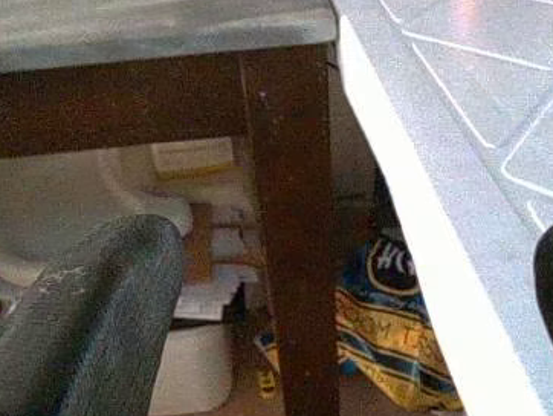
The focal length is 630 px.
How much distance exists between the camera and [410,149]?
0.249 metres

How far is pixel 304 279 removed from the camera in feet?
1.778

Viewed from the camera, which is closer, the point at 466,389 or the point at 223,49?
the point at 466,389

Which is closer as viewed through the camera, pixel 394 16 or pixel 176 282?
pixel 176 282

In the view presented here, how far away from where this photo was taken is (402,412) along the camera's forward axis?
3.050ft

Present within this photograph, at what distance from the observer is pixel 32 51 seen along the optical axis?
38.7 cm

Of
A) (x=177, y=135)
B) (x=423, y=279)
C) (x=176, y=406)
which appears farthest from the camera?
(x=176, y=406)

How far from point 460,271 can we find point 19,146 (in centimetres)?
36.0

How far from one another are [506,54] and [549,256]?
0.257 m

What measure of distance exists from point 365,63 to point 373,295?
1.890ft

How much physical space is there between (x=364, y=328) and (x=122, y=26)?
22.49 inches

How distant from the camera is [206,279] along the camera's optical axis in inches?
32.98

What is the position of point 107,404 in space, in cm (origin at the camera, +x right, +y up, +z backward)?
(-1.9, -2.2, -7.2)

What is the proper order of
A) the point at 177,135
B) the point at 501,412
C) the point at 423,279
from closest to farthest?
the point at 501,412
the point at 423,279
the point at 177,135

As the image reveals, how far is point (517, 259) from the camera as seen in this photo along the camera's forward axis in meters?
0.186

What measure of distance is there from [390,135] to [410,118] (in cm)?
1.1

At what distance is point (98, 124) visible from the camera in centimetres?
44.2

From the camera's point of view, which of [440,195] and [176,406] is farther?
[176,406]

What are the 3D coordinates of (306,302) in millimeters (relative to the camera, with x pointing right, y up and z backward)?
(27, -85, -561)

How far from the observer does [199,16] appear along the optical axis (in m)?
0.408

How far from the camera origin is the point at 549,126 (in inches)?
9.99

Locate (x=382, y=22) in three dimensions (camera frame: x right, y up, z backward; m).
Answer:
(0.066, 0.114, -0.381)

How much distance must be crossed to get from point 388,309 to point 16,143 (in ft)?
1.813
